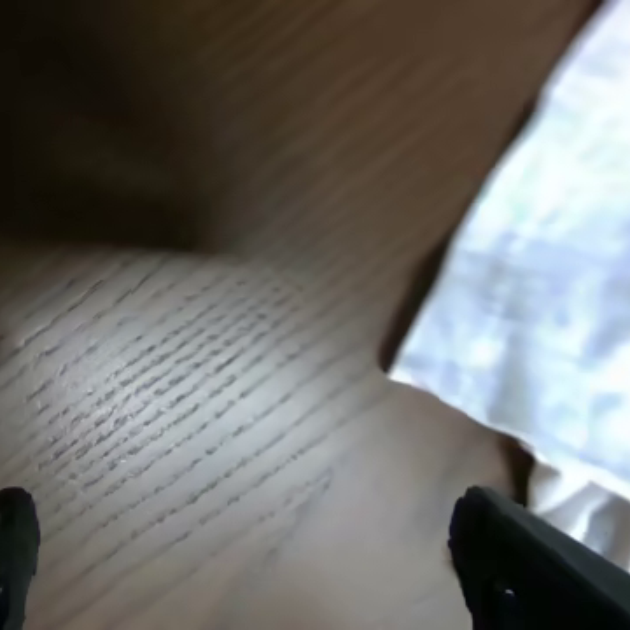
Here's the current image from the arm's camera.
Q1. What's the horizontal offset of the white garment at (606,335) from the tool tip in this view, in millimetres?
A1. About 101 millimetres right.

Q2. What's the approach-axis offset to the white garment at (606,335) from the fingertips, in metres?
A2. 0.069 metres along the approach axis.

